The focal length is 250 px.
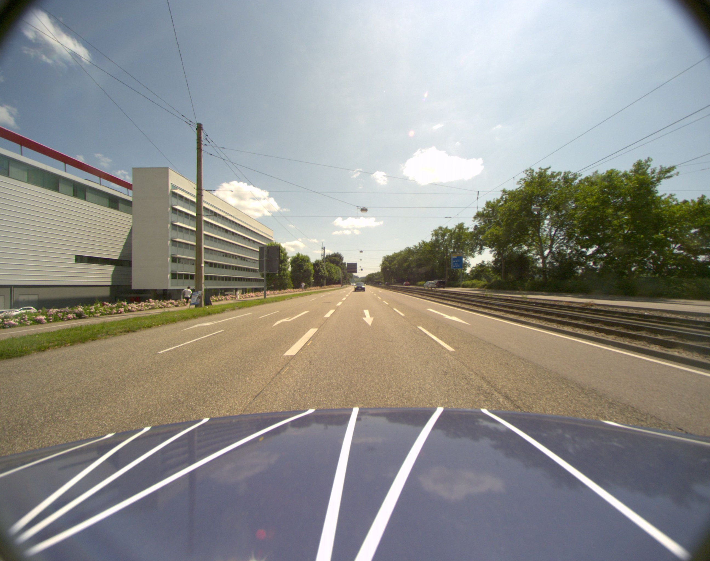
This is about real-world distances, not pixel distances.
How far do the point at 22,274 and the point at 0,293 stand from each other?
380cm

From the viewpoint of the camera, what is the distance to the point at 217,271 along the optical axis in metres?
67.0

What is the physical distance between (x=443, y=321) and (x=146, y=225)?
62745 mm

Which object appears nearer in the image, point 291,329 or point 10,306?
point 291,329

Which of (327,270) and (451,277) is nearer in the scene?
(327,270)

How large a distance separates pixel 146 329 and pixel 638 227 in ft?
117

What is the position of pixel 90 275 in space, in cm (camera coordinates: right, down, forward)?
(-5468, -147, 5125)

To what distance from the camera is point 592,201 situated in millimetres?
23943

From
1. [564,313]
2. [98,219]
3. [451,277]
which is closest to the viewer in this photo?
[564,313]

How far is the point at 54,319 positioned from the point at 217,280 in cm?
6093

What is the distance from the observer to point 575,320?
981cm

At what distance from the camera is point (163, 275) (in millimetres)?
50403

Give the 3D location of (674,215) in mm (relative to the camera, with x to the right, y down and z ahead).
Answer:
(27649, -5848, 21643)

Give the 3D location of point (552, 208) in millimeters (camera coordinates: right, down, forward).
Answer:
(25006, -9499, 31770)

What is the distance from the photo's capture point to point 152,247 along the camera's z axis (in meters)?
50.5

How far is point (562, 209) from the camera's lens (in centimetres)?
3150

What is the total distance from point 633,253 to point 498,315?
883 inches

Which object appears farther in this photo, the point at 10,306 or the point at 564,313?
the point at 10,306

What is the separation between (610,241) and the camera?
24028 mm

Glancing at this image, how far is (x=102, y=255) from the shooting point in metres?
53.7

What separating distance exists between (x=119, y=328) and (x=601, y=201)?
36.5 meters

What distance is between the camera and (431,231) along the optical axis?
235 ft

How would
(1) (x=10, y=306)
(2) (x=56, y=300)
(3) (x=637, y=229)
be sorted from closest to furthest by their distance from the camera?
(3) (x=637, y=229), (1) (x=10, y=306), (2) (x=56, y=300)
